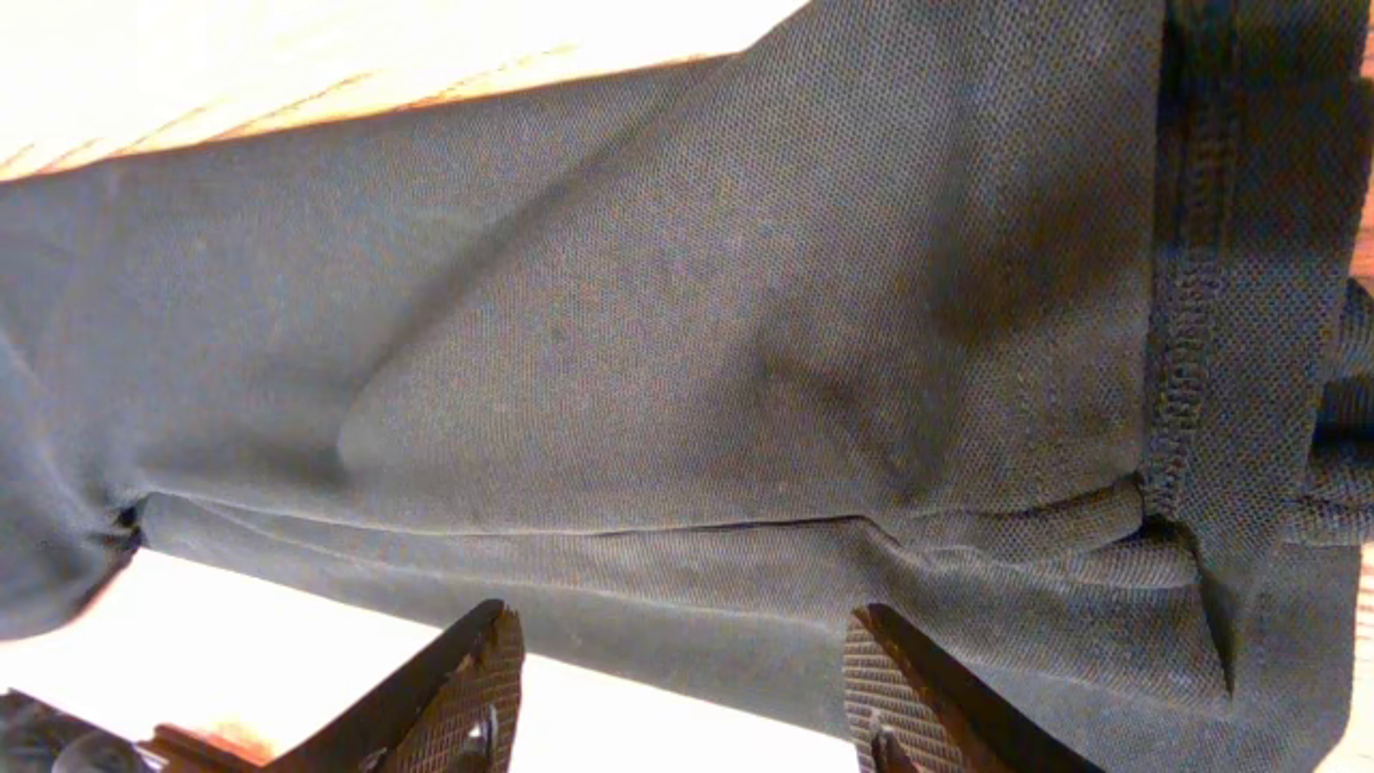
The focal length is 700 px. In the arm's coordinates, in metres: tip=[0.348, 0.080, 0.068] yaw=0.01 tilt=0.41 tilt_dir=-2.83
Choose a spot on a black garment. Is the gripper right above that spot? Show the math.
Black garment: at (726, 346)
Going straight down, the gripper lands at: (799, 406)
Error right in the picture ≈ -0.017 m
Error up in the picture ≈ 0.009 m
Picture right, in the arm's axes = (cos(yaw), sin(yaw)) = (cos(0.01), sin(0.01)) = (1.000, 0.010)
Picture up, in the arm's axes = (-sin(yaw), cos(yaw)) = (-0.010, 1.000)
Move = error right * picture right + error up * picture up = -0.017 * (1.000, 0.010) + 0.009 * (-0.010, 1.000) = (-0.017, 0.009) m
New position = tip + move = (0.348, 0.080) + (-0.017, 0.009) = (0.331, 0.089) m
Length of the move = sqrt((-0.017)^2 + 0.009^2) = 0.019 m
Lined up (within 0.02 m)? 0.019 < 0.02, so yes
